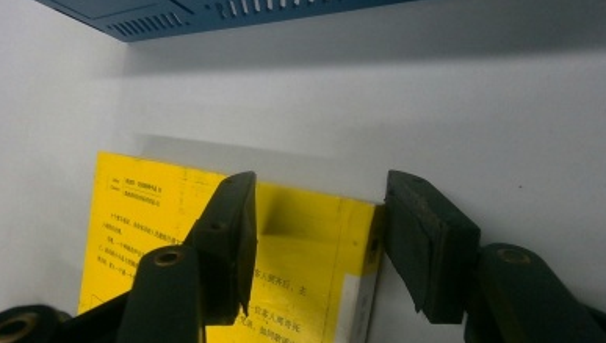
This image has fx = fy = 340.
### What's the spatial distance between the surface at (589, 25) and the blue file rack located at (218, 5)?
0.123 meters.

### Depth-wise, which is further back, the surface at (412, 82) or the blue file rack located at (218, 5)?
The blue file rack located at (218, 5).

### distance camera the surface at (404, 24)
0.115 meters.

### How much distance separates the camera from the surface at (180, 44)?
0.180 meters.

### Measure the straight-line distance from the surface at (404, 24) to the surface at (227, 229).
0.091 meters.

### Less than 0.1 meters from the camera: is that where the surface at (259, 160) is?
No.

